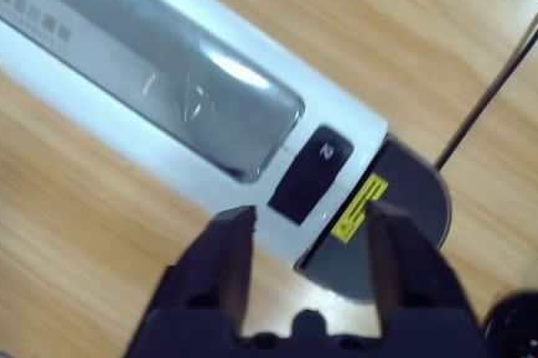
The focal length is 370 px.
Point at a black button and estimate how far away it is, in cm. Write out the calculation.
Position in the image: (314, 170)
Edge pixels: (283, 215), (338, 133)
Span in the image = √((338 − 283)² + (215 − 133)²) = 99 px
Actual span ≈ 4.6 cm
Depth = focal length × actual span ÷ span in the image = 370 × 4.6 ÷ 99 = 17.2 cm
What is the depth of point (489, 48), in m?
0.391
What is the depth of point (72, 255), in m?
0.386
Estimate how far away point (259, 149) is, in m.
0.170
